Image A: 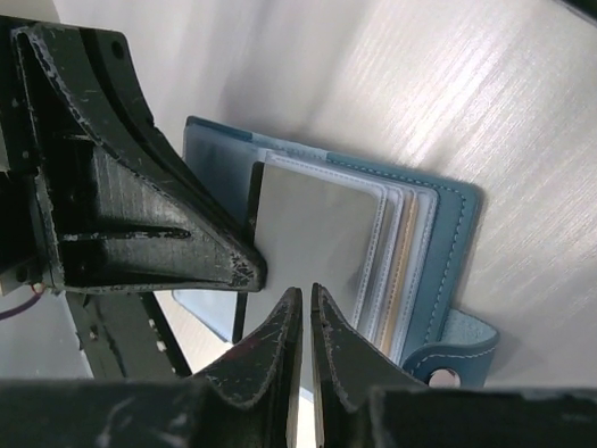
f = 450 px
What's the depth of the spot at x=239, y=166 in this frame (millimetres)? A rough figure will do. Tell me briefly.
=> 203 mm.
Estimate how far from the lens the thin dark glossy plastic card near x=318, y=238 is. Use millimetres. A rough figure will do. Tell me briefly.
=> 174 mm or so.
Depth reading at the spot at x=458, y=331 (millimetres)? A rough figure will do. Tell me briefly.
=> About 142 mm from the camera.
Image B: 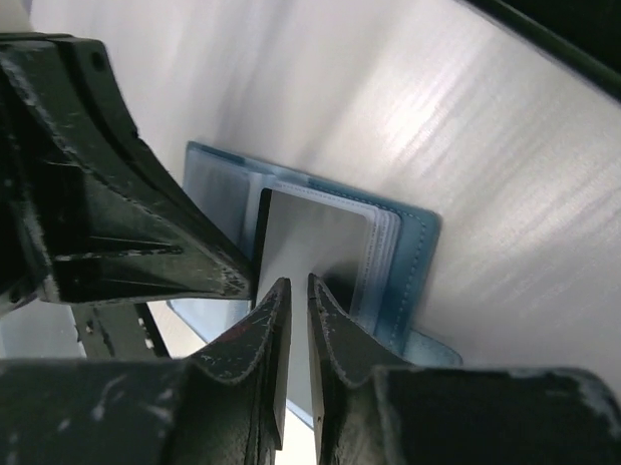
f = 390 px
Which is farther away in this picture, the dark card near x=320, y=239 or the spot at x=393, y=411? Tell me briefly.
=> The dark card near x=320, y=239 is the farther one.
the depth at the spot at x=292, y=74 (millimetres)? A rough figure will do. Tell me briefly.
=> It's roughly 170 mm from the lens.
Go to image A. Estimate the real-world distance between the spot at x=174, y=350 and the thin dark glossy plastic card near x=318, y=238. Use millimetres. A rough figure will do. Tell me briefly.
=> roughly 161 mm
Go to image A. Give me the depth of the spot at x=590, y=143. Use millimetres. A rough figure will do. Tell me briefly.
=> Somewhere near 115 mm.
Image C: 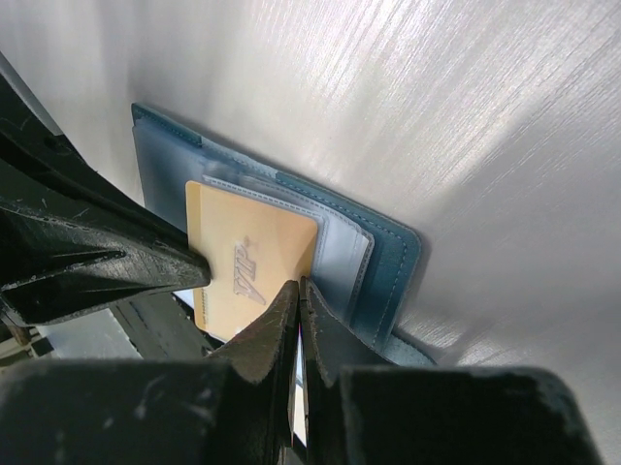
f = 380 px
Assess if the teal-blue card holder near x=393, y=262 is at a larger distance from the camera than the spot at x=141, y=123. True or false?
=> False.
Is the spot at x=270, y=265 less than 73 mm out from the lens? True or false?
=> False.
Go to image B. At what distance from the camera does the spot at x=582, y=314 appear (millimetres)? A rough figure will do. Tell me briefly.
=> Its depth is about 101 mm.
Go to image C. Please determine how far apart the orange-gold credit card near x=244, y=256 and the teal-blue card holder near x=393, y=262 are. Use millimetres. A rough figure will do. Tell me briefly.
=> 63 mm
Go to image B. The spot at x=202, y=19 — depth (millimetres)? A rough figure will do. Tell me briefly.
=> It's 217 mm away.
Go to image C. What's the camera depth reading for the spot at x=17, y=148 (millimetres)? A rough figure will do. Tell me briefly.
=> It's roughly 142 mm from the lens.
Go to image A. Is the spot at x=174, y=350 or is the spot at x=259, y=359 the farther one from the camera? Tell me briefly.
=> The farther one is the spot at x=174, y=350.
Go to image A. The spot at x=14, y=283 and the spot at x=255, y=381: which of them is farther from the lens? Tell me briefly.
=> The spot at x=14, y=283 is the more distant one.
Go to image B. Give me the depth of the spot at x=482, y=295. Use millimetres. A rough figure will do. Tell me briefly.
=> The spot at x=482, y=295 sits about 118 mm away.
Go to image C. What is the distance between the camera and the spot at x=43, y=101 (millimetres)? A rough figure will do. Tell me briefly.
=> That's 278 mm.
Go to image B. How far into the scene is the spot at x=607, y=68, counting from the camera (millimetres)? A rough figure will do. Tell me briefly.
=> Depth: 70 mm.
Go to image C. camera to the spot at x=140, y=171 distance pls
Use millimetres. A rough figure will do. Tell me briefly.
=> That's 193 mm.
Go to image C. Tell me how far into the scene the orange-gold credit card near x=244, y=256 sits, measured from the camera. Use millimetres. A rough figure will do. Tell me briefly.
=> Roughly 154 mm from the viewpoint.
